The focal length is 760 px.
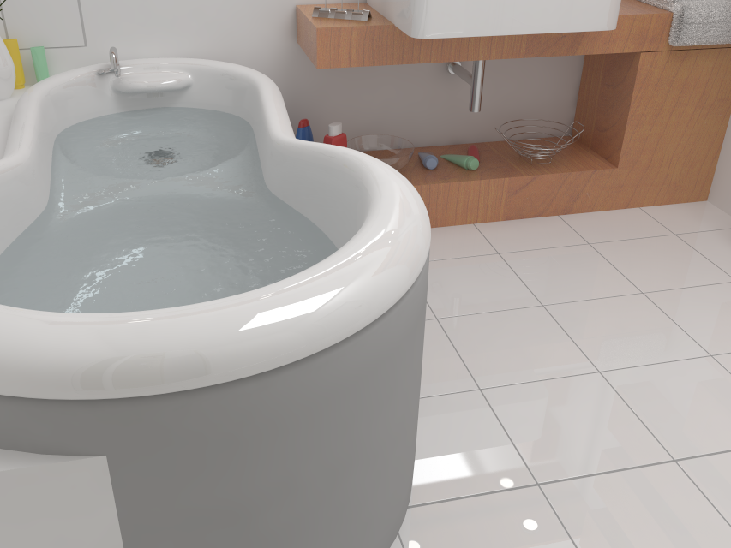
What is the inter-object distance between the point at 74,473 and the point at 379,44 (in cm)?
170

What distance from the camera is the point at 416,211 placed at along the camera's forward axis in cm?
133

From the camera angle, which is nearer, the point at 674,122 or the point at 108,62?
the point at 108,62

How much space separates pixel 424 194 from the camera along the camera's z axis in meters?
2.64

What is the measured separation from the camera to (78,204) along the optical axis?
182 centimetres

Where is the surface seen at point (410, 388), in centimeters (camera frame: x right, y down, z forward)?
(8, 20, 136)

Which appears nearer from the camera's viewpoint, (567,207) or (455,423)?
(455,423)

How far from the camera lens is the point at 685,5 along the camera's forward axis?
252 cm

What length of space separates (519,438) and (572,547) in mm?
316

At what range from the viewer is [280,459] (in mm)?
1105

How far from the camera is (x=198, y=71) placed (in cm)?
245

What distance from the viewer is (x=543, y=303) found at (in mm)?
2289

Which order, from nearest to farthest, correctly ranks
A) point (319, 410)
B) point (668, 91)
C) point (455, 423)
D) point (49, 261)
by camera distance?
point (319, 410) → point (49, 261) → point (455, 423) → point (668, 91)

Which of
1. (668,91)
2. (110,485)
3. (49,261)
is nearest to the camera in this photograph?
(110,485)

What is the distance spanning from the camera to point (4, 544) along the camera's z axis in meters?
1.04

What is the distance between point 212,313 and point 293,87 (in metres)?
1.84

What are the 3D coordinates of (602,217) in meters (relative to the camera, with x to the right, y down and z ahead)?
(0.87, -0.21, 2.82)

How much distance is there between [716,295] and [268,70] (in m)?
1.64

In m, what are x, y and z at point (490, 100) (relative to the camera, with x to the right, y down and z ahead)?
(0.48, -0.66, 2.92)

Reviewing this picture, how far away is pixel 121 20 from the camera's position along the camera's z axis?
245cm

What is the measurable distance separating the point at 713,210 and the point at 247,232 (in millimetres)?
1983

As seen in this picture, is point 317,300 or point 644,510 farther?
point 644,510

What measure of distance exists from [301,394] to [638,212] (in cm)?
214
